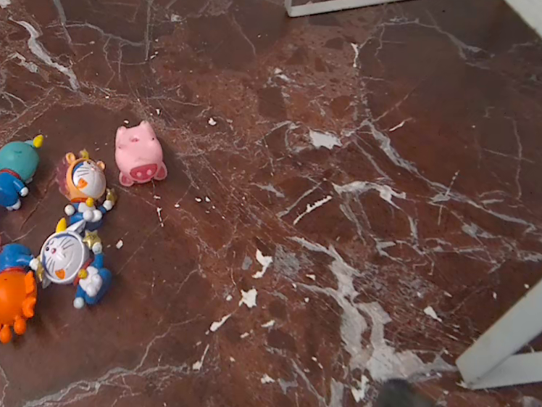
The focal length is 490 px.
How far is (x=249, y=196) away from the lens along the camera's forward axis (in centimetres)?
33.7

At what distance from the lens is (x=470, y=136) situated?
38.4 cm

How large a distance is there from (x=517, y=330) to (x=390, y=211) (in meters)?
0.111

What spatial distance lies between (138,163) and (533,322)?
0.200m

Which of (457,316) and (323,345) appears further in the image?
(457,316)

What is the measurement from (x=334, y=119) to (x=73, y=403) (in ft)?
0.812

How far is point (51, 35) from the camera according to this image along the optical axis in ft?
1.315

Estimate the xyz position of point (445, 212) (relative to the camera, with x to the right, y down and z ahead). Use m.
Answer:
(0.099, 0.002, 0.349)

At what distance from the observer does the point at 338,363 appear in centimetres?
29.0

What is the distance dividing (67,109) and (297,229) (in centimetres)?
19.1

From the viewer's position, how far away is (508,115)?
0.398 m

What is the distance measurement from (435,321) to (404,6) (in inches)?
10.36

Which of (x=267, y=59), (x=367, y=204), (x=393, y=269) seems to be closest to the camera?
(x=393, y=269)

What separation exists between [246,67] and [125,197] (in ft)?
0.488

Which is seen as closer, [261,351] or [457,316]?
[261,351]

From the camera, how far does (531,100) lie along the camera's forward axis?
408 millimetres

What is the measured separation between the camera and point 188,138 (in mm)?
357

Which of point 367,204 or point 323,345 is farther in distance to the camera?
point 367,204

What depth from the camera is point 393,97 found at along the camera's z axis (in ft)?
1.303

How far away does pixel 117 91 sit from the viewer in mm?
373

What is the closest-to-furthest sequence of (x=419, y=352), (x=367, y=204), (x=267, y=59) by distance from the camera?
(x=419, y=352) < (x=367, y=204) < (x=267, y=59)

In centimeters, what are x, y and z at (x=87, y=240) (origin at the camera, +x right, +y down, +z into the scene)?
(-10.6, 2.2, 27.5)

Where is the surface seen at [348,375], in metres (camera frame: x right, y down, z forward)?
(0.033, 0.079, 0.288)
